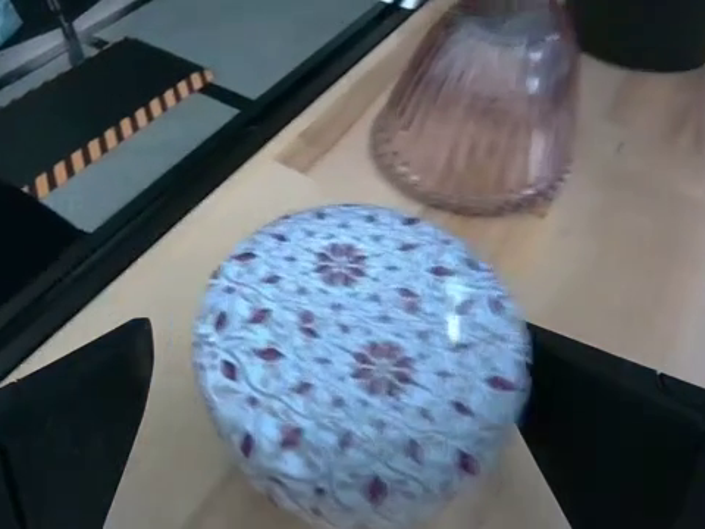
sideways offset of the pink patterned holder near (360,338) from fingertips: 0.2 cm to the right.
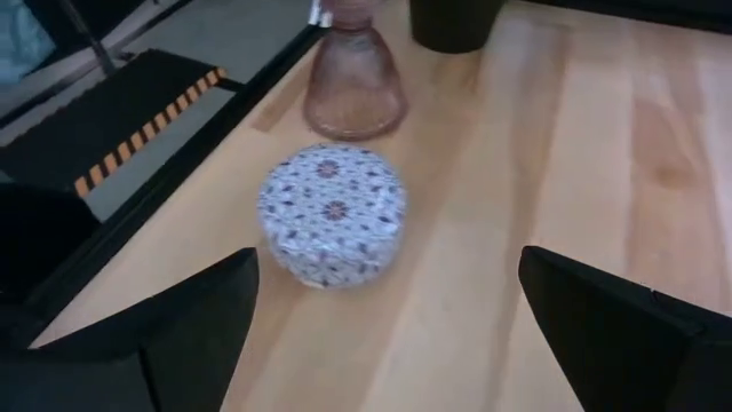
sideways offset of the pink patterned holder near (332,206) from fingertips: 2.4 cm to the left.
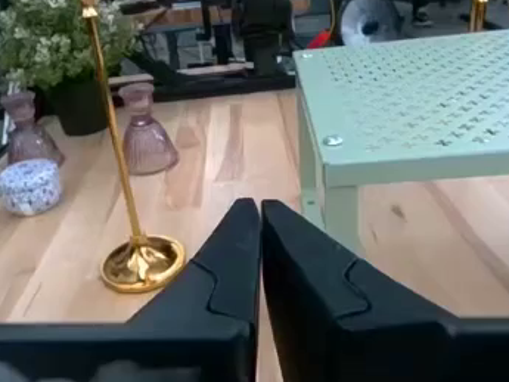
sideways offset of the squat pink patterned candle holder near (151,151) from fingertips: 9.1 cm to the left.
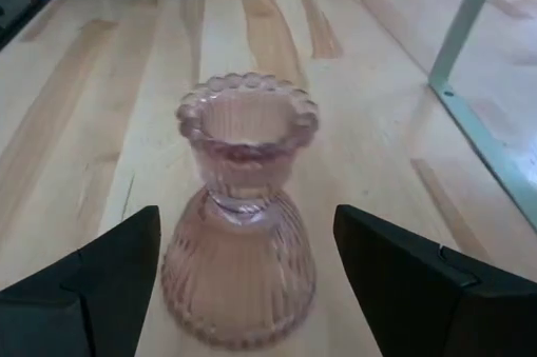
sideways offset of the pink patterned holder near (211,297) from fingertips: 1.5 cm to the left.
